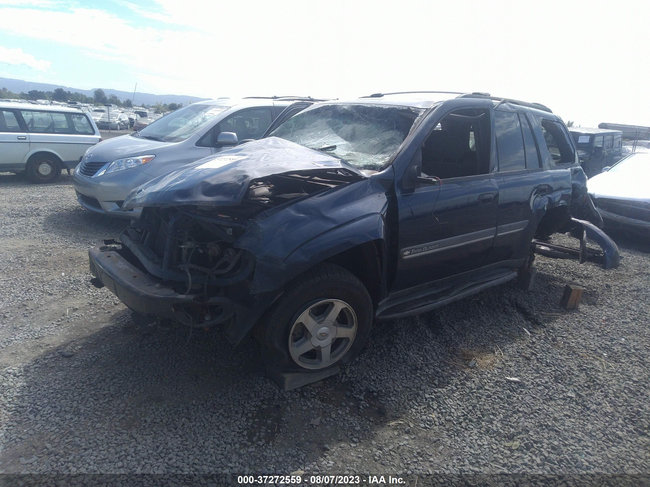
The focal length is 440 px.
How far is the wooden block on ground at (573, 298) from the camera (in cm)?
473.8
